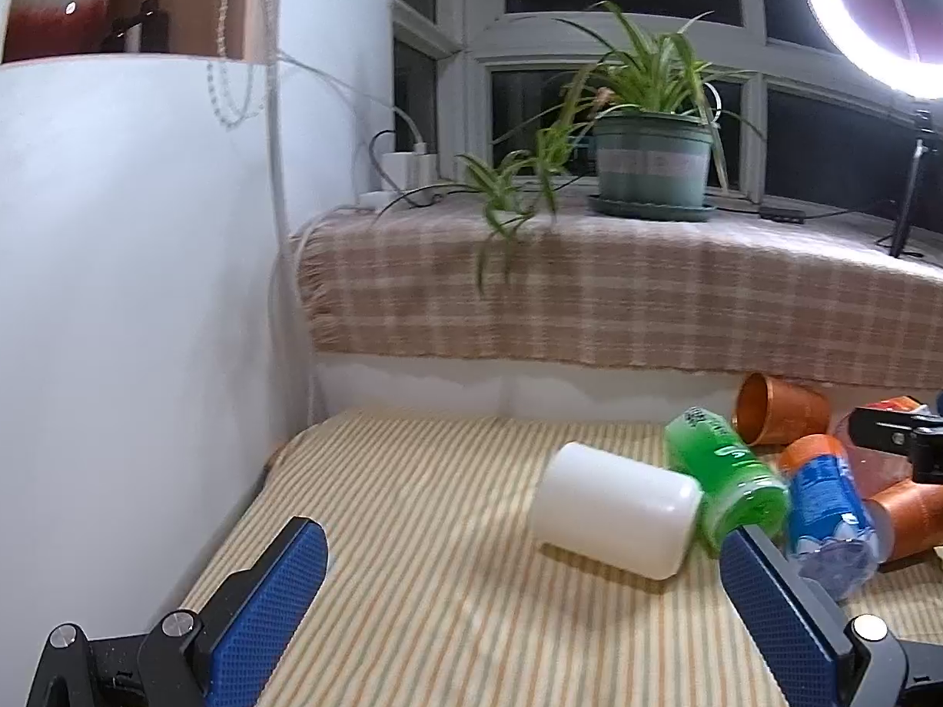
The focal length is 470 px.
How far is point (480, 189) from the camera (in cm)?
37.7
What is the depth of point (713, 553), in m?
0.310
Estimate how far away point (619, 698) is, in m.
0.215
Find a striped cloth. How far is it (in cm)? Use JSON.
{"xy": [724, 294], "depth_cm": 39.9}
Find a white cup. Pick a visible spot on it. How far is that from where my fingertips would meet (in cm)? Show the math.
Where the fingertips would meet: at (516, 515), depth ≈ 13.1 cm
White cup: at (613, 509), depth ≈ 27.8 cm
Forward = object depth − fingertip depth = 27.8 − 13.1 = 14.7 cm
Right of the fingertips ≈ 5.9 cm
Down from the fingertips ≈ 3.7 cm
Distance = √(forward² + right² + down²) = √(14.7² + 5.9² + 3.7²) = 16.3 cm
